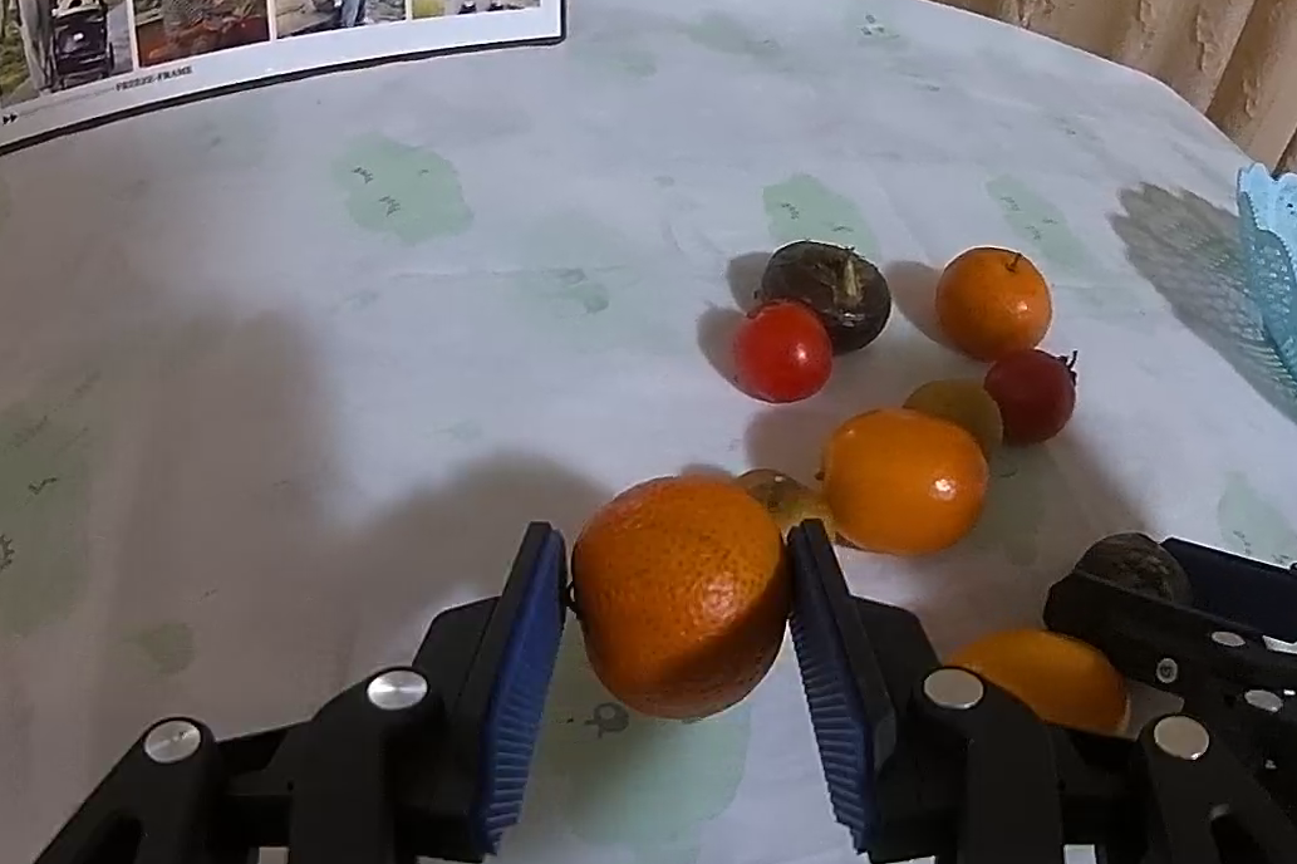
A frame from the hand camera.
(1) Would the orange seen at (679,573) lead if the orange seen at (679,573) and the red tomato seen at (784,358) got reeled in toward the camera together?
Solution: Yes
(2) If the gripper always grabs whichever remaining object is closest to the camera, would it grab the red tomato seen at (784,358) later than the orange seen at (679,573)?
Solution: Yes
